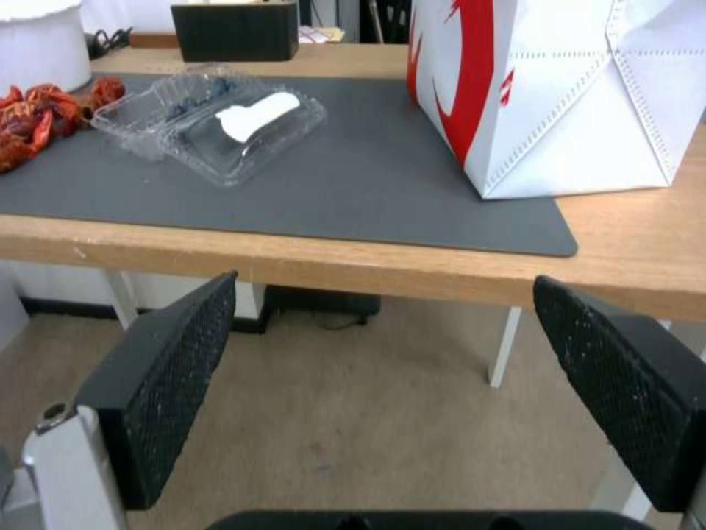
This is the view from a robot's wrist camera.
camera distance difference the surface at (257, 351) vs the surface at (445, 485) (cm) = 29.7
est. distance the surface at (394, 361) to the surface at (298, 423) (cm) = 37.3
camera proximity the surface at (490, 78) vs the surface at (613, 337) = surface at (613, 337)
